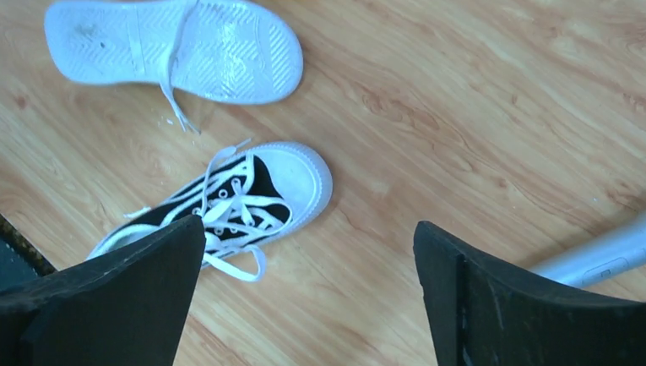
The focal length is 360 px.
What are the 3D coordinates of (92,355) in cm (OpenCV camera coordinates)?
(-4.9, 3.7, 7.7)

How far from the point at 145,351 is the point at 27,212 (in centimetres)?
43.8

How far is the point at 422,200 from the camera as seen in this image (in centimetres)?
35.7

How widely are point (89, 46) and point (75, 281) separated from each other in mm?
333

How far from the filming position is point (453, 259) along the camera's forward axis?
100 mm

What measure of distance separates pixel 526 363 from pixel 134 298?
91 millimetres

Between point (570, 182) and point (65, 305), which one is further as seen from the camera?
point (570, 182)

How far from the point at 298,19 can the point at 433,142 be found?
0.641 feet

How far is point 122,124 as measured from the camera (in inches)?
16.18

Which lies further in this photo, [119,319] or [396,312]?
[396,312]

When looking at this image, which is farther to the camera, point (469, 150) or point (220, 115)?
point (220, 115)

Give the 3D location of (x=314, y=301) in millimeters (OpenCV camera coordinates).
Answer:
(-8, 119, 365)

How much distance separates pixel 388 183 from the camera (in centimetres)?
36.3

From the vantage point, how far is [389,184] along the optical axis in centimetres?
36.3

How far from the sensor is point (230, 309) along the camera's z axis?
376mm

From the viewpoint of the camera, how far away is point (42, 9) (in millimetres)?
439

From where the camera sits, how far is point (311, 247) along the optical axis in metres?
0.369

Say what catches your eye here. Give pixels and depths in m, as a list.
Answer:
- metal cylinder (622, 248): 0.294 m
